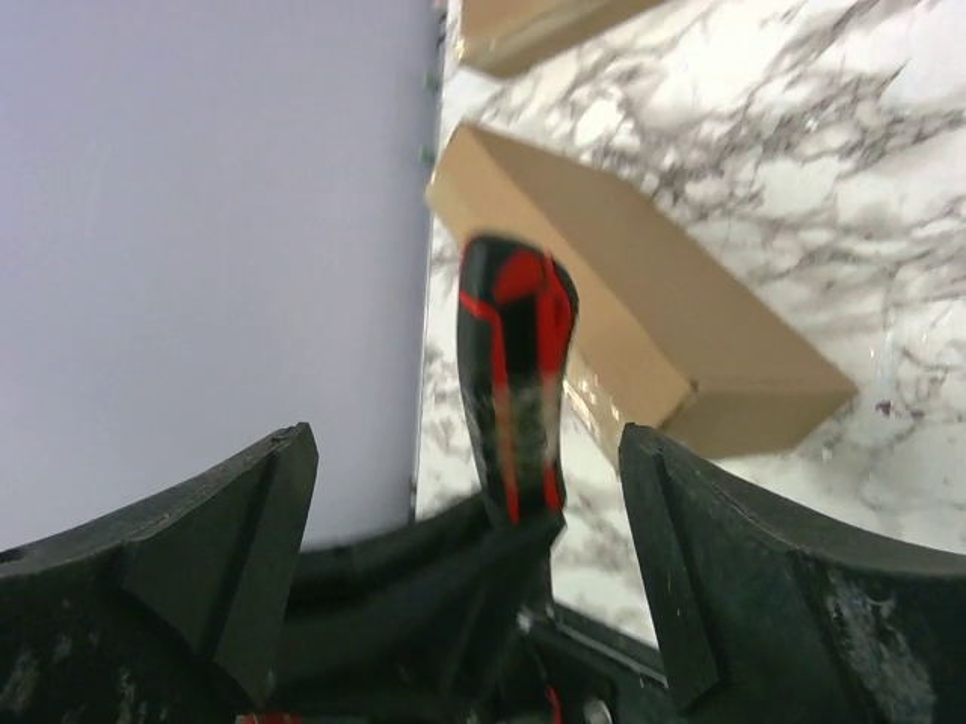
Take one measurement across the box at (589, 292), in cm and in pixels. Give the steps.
Real size ≈ 28.9 cm
Opposite edges: (441, 158), (765, 451)
Size in pixels = sqrt((765 - 441)^2 + (451 - 158)^2) = 437 px
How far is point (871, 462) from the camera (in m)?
0.36
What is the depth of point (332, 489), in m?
0.75
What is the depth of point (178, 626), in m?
0.09
